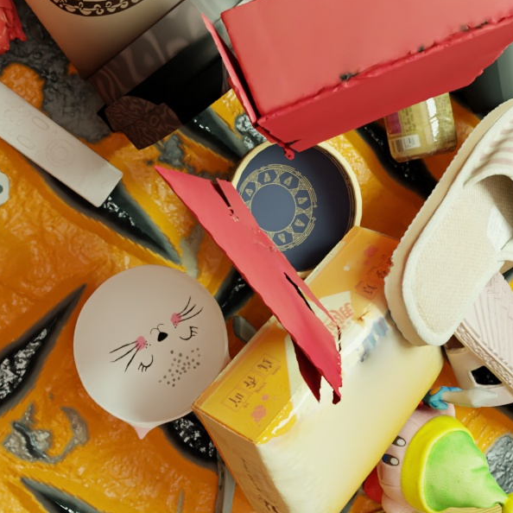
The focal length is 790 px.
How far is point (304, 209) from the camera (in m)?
0.614
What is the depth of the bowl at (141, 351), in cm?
59.8
